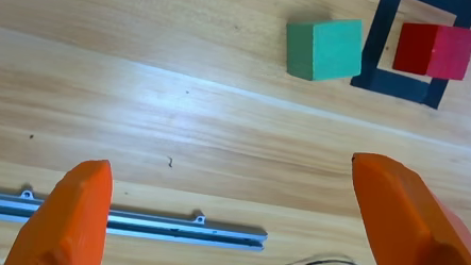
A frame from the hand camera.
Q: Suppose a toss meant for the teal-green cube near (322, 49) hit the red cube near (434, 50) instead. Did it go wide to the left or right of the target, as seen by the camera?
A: Right.
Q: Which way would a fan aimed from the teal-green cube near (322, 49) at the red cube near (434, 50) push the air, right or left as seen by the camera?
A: Right.
